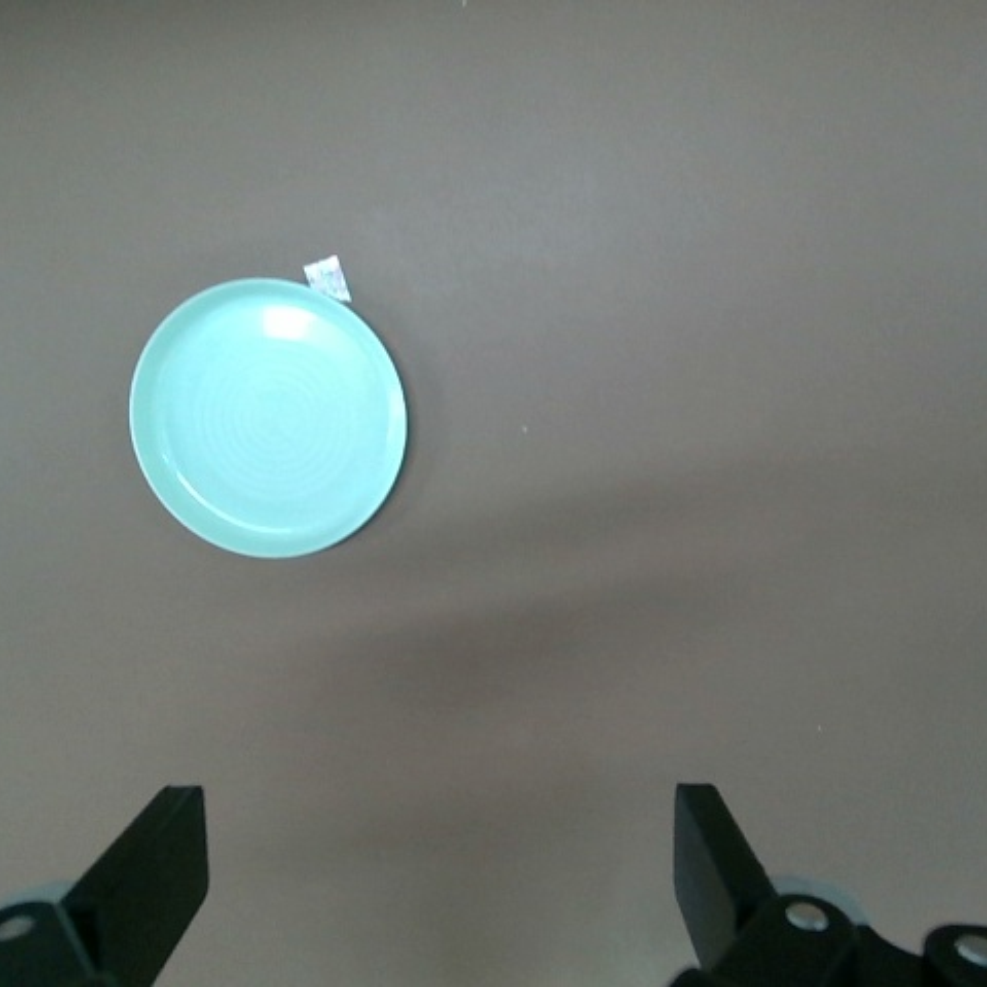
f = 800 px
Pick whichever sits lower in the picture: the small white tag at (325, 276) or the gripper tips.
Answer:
the gripper tips
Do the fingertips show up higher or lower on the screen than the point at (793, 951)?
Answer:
higher
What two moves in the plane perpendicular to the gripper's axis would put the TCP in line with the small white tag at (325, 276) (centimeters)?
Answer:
left: 10.1 cm, then up: 18.0 cm
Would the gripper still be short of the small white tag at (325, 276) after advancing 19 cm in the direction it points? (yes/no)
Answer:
yes
